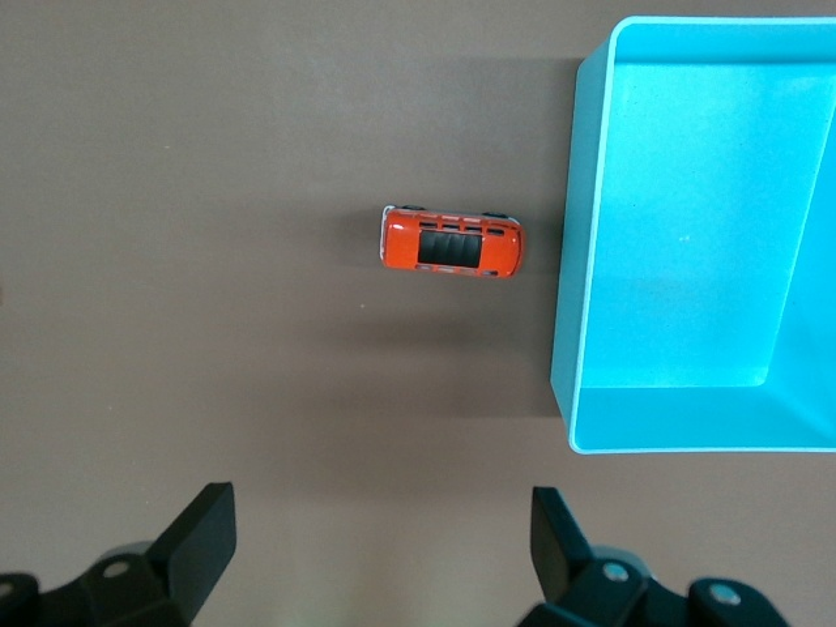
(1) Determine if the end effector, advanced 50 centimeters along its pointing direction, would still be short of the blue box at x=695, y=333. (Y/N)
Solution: N
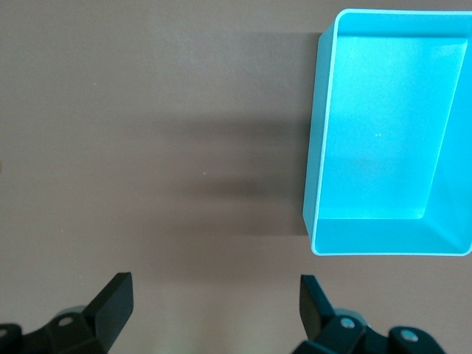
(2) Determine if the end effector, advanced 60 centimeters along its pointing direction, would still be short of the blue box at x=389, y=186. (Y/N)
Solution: N
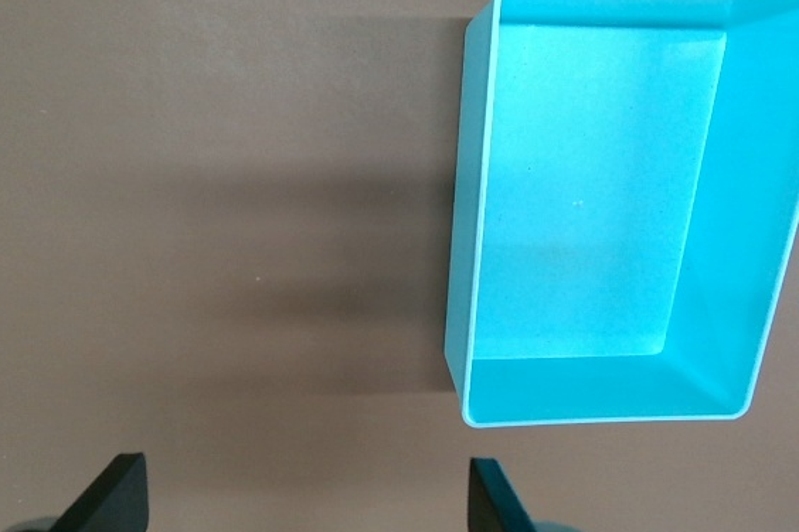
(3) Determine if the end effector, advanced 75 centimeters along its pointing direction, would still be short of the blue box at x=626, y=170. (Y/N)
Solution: N
